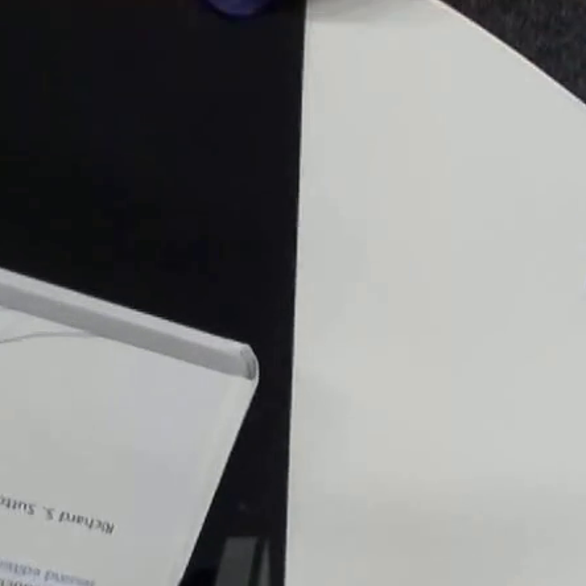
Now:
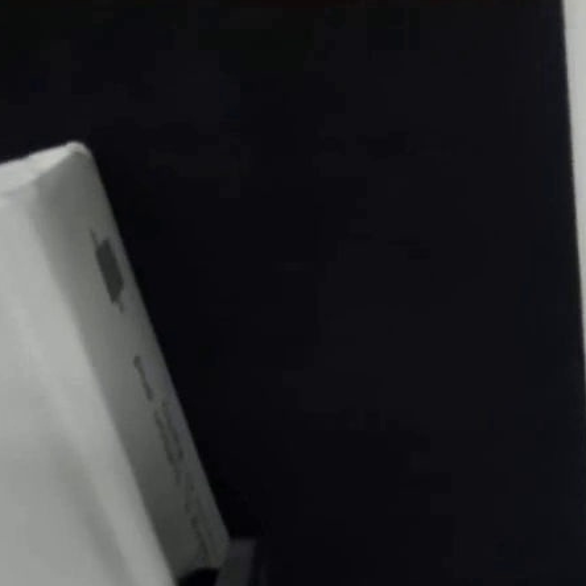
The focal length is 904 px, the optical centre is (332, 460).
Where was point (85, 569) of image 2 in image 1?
[48, 436]
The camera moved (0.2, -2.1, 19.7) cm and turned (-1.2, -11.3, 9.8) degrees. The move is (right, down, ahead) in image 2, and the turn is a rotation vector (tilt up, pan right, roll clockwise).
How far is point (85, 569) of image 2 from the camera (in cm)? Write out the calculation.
Same point in image 1: (48, 436)
Lens distortion: small
Without the rotation = (48, 436) rotated by (1.2, 11.3, -9.8) degrees = (232, 450)
Disparity in x = 232 - 85 = 147 px
Pixels from centre = 232 - 332 = -100 px
Depth = (focal length * move right - pixels from centre * move ahead) / disparity = (904 * 0.2 - (-100) * 19.7) / 147 = (180.8 - (-1970)) / 147 = 2150.8 / 147 = 14.6 cm
